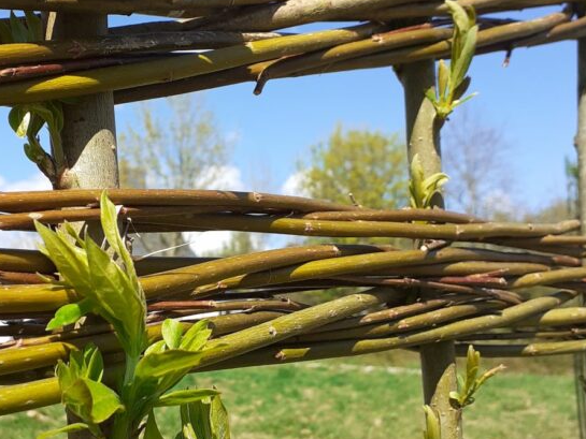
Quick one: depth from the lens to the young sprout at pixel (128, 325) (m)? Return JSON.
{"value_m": 0.538}
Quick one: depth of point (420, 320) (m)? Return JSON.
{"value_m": 0.778}
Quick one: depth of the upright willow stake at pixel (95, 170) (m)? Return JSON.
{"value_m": 0.608}
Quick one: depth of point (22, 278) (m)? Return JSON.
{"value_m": 0.573}
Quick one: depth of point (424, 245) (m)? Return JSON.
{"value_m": 0.801}
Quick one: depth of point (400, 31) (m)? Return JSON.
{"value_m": 0.803}
